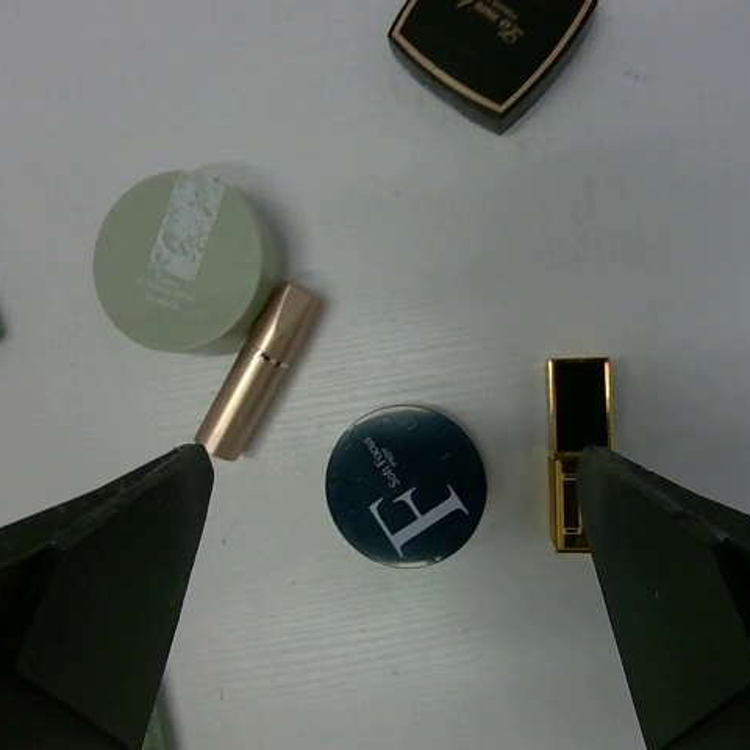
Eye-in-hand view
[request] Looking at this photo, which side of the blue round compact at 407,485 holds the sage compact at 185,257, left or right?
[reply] left
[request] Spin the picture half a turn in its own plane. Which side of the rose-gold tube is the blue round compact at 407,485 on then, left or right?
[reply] left
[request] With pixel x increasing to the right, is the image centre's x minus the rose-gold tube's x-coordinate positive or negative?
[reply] positive
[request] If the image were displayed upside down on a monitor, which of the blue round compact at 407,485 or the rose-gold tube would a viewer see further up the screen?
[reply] the blue round compact
